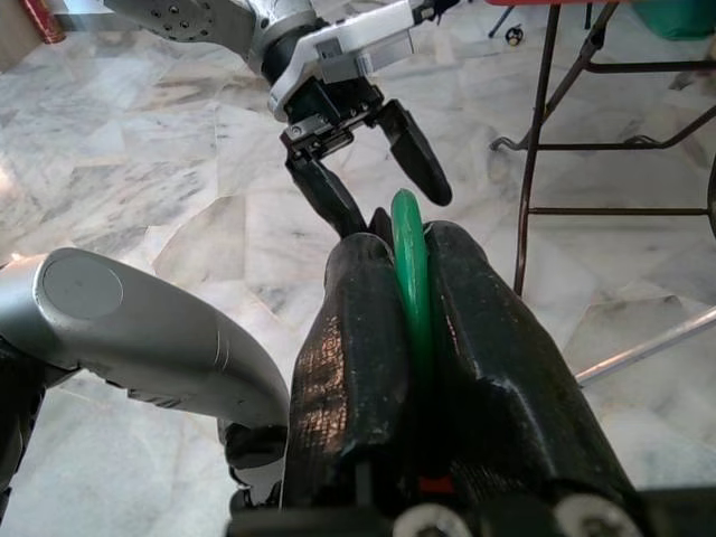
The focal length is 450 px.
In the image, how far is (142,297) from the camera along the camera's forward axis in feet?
1.092

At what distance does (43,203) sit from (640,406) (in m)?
1.693

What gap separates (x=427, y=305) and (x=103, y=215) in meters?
1.493

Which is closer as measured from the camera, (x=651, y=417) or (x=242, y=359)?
(x=242, y=359)

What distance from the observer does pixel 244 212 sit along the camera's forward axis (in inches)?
50.96

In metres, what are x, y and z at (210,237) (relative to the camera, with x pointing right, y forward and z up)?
(-0.407, 1.240, 0.073)

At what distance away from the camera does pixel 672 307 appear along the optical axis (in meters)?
1.013

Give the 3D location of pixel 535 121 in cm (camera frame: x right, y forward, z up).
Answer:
(39.0, 98.8, 31.5)

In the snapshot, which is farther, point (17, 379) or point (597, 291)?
point (597, 291)

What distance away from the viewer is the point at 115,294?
31.8cm

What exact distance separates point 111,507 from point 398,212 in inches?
40.13

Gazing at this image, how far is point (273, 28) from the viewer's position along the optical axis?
0.284m

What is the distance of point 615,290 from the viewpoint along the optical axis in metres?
1.047

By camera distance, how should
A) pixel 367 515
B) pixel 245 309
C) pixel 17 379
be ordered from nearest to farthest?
pixel 367 515, pixel 17 379, pixel 245 309

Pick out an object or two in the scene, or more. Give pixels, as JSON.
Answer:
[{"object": "hanger", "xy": [411, 270]}]

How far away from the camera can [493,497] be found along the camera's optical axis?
0.066m

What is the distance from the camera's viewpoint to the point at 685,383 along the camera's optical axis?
911mm

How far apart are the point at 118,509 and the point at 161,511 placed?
0.282 ft
